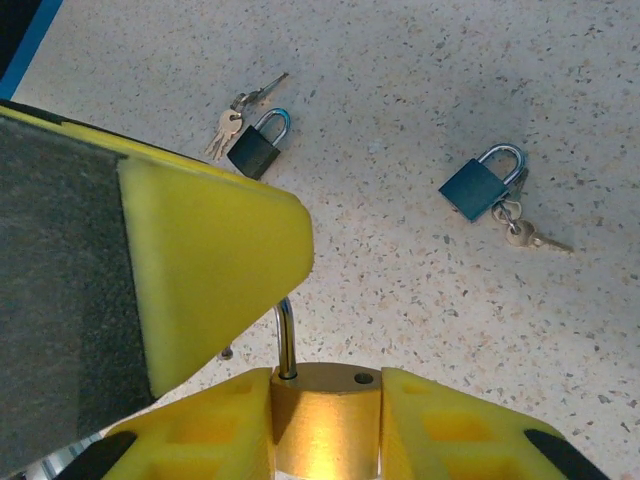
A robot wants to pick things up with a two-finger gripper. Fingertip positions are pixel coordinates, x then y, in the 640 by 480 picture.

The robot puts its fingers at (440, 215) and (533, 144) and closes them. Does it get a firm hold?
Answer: Yes

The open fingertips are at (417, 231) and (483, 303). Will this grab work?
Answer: No

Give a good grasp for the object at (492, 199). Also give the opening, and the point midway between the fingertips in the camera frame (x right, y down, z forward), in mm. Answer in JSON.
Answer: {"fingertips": [[455, 152], [532, 223]], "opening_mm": 55, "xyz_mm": [88, -30, 201]}

